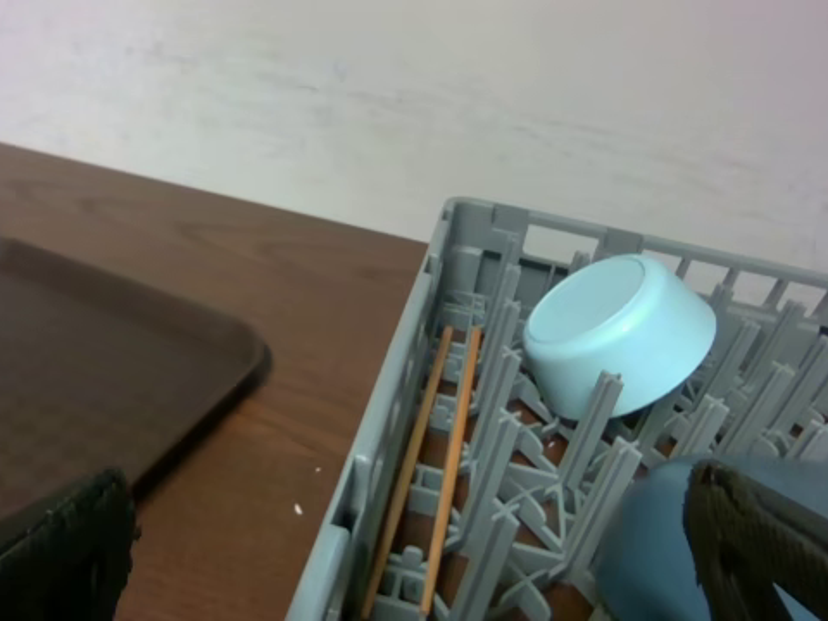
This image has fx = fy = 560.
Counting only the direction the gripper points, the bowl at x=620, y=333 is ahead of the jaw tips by 0.20 m.
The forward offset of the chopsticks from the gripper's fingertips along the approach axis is 0.17 m.
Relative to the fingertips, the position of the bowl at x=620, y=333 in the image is higher.
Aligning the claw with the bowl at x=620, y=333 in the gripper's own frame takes 0.12 m right and 0.07 m down.
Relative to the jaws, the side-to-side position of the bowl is 0.12 m right.
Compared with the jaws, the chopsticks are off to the right.
